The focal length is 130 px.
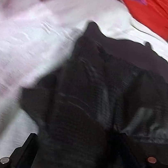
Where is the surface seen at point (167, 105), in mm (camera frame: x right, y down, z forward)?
(116, 26, 146)

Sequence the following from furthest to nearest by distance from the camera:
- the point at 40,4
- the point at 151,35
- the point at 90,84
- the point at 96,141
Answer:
1. the point at 151,35
2. the point at 40,4
3. the point at 90,84
4. the point at 96,141

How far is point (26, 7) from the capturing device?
0.23 meters

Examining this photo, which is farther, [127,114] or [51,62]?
[51,62]

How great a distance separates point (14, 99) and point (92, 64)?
0.09 m

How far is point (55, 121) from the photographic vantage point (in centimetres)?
9.0

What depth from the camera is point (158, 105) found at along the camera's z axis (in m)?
0.14

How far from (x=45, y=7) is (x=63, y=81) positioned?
0.23m

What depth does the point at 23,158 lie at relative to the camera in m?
0.07

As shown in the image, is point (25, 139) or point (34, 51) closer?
point (25, 139)

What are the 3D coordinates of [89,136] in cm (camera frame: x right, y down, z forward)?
(0.4, 3.9, 8.9)

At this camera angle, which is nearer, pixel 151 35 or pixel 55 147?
pixel 55 147

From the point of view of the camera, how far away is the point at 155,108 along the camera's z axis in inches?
5.36

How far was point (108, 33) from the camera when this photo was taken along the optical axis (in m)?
0.30

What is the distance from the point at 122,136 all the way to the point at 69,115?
0.05 meters

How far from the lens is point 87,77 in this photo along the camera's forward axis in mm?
118

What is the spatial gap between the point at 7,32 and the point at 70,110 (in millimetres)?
182

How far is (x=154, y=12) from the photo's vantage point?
0.53 meters

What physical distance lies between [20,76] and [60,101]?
7.4 centimetres

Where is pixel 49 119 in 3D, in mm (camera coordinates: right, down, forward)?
(-27, 28, 94)

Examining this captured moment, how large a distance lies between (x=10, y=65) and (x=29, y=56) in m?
0.03

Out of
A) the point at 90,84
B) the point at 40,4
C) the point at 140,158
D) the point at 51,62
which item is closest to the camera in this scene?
the point at 140,158

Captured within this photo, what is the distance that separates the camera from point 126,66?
0.562ft
